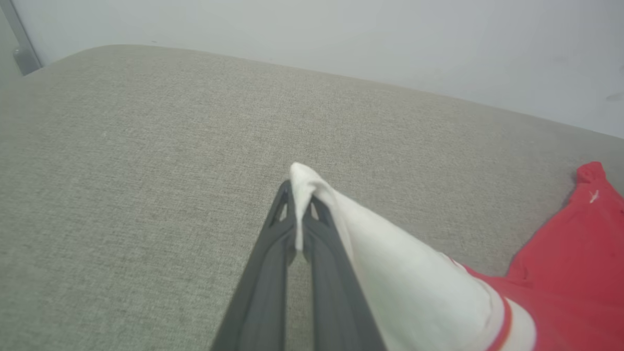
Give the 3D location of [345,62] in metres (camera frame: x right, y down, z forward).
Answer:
(0.075, -0.262, 0.580)

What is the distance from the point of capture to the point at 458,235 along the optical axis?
199mm

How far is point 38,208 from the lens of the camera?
0.163m

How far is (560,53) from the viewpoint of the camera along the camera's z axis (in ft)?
1.750

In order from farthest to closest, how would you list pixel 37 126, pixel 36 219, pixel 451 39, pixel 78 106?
pixel 451 39 > pixel 78 106 > pixel 37 126 > pixel 36 219

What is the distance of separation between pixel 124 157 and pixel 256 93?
0.161 metres

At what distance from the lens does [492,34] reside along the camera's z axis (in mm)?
519

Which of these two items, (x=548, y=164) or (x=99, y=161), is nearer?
(x=99, y=161)

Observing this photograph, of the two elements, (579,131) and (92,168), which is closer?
(92,168)

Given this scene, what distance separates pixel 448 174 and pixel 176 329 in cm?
24.8

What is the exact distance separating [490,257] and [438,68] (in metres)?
0.518

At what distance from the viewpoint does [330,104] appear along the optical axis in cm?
31.2

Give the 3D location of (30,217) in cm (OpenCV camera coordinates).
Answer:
(-18.9, 2.9, 15.8)

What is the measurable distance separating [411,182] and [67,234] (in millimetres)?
260

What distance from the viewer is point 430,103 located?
36.6cm

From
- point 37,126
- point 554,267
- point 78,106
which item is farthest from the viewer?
point 78,106

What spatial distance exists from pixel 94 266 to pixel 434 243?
0.738 feet

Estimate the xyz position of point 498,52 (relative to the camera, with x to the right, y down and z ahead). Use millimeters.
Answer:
(409, -270, 544)

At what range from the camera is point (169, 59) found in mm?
353

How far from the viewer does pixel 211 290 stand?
14.8cm

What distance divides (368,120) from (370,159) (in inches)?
2.94

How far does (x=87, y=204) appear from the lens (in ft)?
0.556

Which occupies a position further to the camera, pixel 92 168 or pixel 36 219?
pixel 92 168
